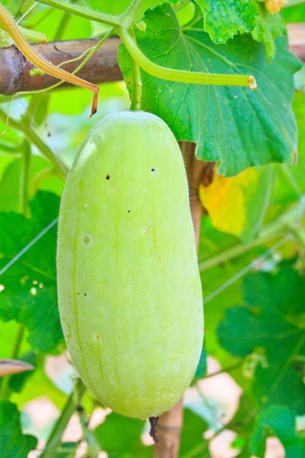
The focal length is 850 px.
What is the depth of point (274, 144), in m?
0.827
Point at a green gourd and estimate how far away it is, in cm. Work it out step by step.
Position in the image: (130, 267)
Edge pixels: (123, 111), (137, 416)
Span in the image = sqrt((137 - 123)^2 + (416 - 111)^2) = 305 px
True span: about 25.0 cm
Distance from the camera = focal length * true span / span in the image = 850 * 25.0 / 305 = 69.7 cm
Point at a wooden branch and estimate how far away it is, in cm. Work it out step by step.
Position in the image: (197, 210)
Edge pixels: (167, 457), (194, 143)
Span in the image = sqrt((194 - 167)^2 + (457 - 143)^2) = 315 px
True span: about 32.9 cm
Distance from the camera = focal length * true span / span in the image = 850 * 32.9 / 315 = 88.8 cm
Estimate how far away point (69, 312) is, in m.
0.708
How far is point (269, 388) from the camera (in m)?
1.112
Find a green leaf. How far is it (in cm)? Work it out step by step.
Position in the image: (219, 106)
Edge pixels: (137, 33), (294, 150)
Span in the image = sqrt((294 - 137)^2 + (150 - 33)^2) = 196 px
True span: about 18.7 cm
Distance from the camera = focal length * true span / span in the image = 850 * 18.7 / 196 = 81.1 cm
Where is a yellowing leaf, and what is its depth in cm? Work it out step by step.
Position in the image: (239, 201)
Edge pixels: (213, 226), (271, 169)
Span in the image = sqrt((271 - 213)^2 + (226 - 169)^2) = 81 px
True span: about 9.5 cm
Distance from the camera = focal length * true span / span in the image = 850 * 9.5 / 81 = 99.7 cm
